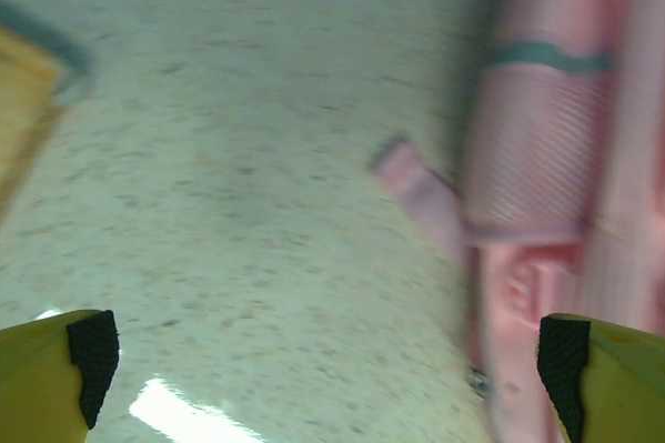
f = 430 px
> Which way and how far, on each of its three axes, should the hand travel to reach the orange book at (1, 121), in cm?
12.9 left, 1.4 up, 9.3 forward
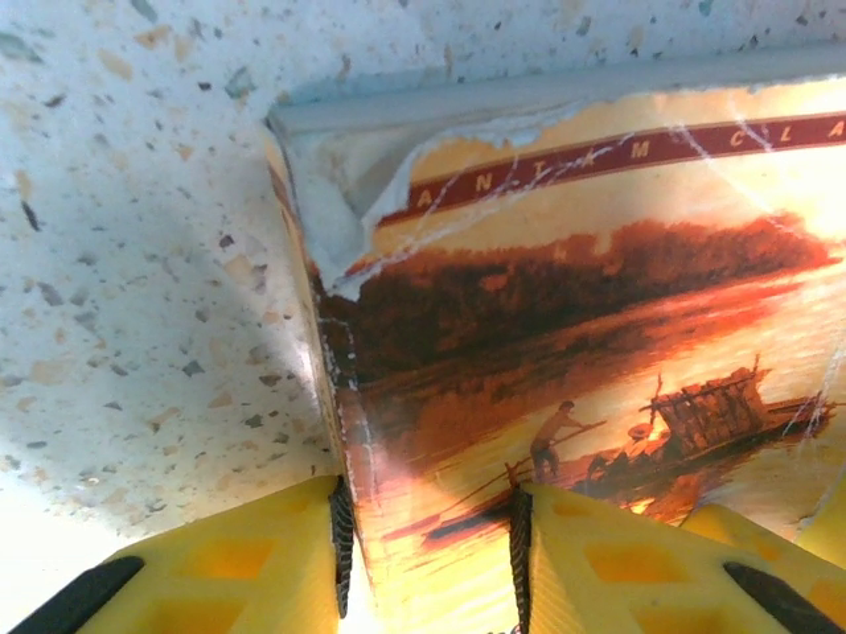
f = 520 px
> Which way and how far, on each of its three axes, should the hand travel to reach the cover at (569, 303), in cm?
1.8 right, 4.3 up, 0.5 back
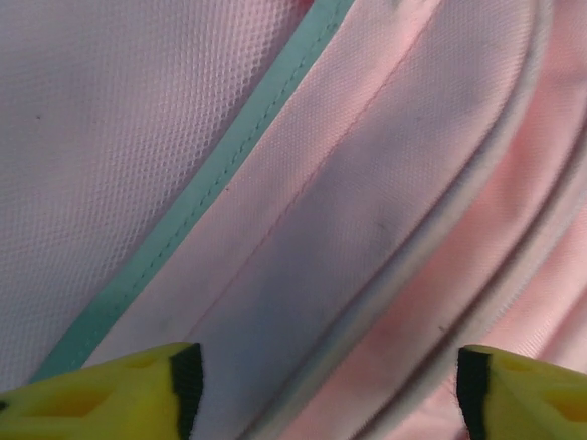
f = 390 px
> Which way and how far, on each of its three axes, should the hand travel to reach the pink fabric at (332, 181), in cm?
0.1 right, 3.4 up, 3.2 forward
